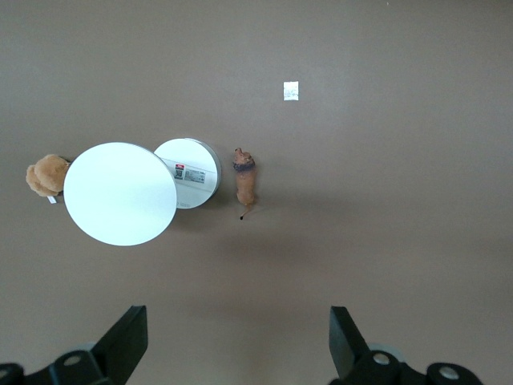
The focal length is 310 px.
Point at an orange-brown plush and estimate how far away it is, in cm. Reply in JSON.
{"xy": [46, 174], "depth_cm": 52.6}
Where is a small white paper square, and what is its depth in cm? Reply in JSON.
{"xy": [291, 87], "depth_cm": 50.6}
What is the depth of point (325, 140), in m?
0.52
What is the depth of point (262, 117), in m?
0.52
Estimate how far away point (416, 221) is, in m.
0.54
